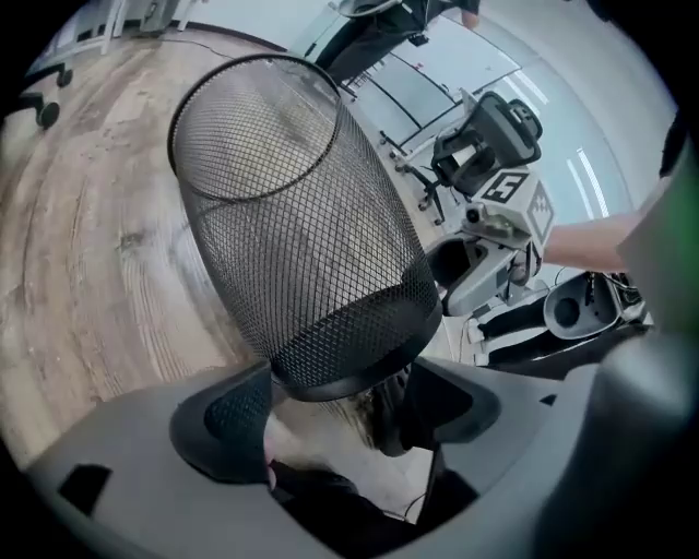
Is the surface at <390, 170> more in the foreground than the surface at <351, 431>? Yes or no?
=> no
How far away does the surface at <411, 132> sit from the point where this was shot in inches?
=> 50.5 inches
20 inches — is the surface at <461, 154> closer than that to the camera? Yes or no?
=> no
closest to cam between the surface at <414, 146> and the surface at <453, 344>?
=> the surface at <453, 344>
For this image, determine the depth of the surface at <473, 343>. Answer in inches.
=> 39.6 inches
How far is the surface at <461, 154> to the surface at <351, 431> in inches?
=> 58.1 inches
